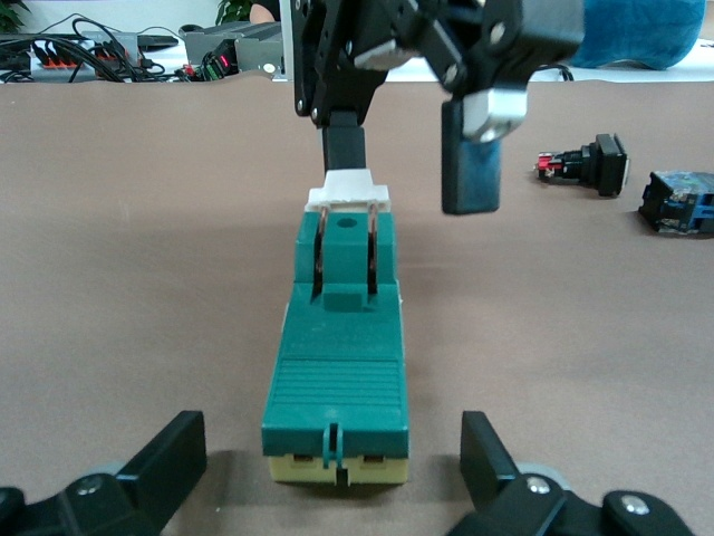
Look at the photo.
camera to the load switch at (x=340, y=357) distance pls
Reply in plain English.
14.3 centimeters or so.
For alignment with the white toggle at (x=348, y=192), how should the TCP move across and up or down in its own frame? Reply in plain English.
Shift 0.5 centimeters to the right and 9.6 centimeters up.
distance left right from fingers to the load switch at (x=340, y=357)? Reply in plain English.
Approximately 0.4 centimeters to the right.
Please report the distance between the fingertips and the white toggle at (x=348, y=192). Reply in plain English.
About 10.8 centimeters from the white toggle at (x=348, y=192).
